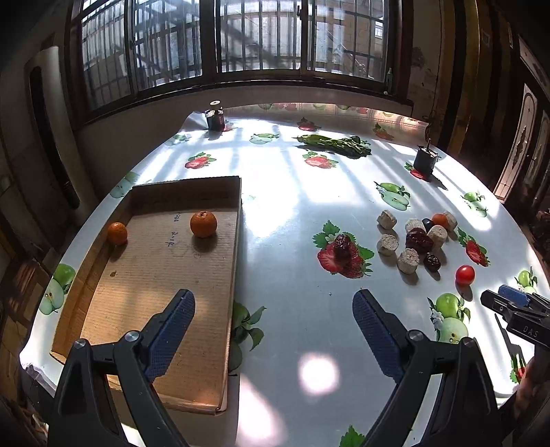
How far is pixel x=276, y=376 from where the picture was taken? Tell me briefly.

That's 15.0 cm.

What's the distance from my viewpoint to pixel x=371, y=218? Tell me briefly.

Roughly 29.4 cm.

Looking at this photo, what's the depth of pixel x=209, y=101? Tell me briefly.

The depth is 109.9 cm.

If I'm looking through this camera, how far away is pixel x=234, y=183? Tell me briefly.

The depth is 30.9 cm.

